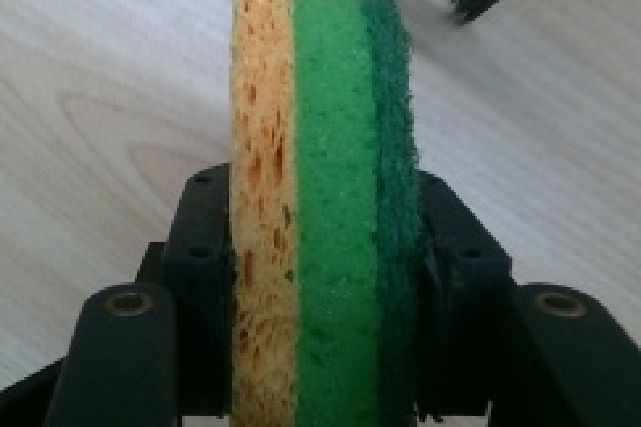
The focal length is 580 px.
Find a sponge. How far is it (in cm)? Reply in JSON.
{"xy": [323, 188], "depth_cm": 7.8}
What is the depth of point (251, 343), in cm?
7.7
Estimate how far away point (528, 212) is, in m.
0.188
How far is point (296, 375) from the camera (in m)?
0.076
